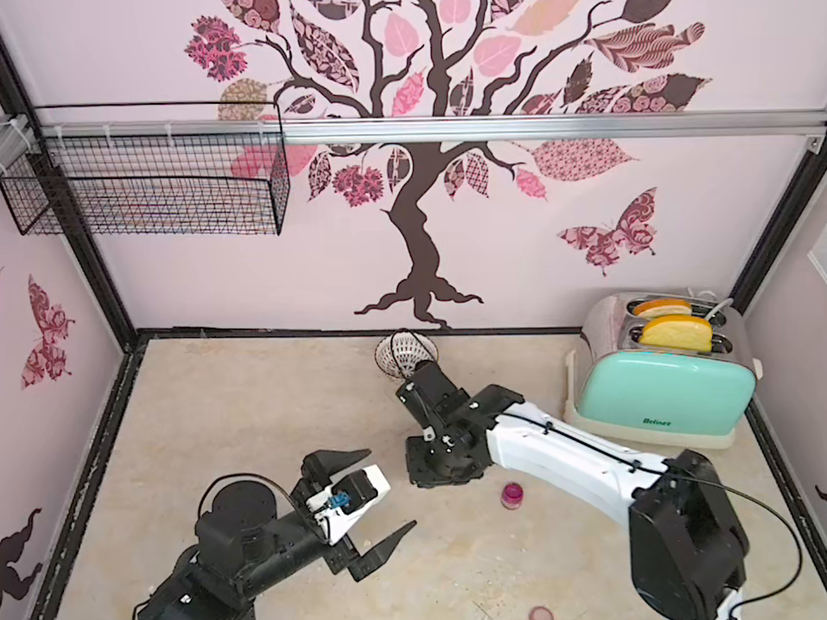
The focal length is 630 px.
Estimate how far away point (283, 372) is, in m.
1.182
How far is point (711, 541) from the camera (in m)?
0.550
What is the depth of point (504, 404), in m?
0.680
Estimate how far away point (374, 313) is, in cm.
123.8
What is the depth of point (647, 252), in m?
1.144
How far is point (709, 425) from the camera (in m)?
1.018
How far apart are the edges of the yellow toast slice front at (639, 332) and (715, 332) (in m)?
0.109
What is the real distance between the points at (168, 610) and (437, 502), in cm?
51.6
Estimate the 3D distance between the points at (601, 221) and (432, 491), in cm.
55.9
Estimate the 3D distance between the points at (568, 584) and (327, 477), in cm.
45.1
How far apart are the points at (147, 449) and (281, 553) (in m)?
0.548
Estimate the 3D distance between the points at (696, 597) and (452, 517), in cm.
48.8
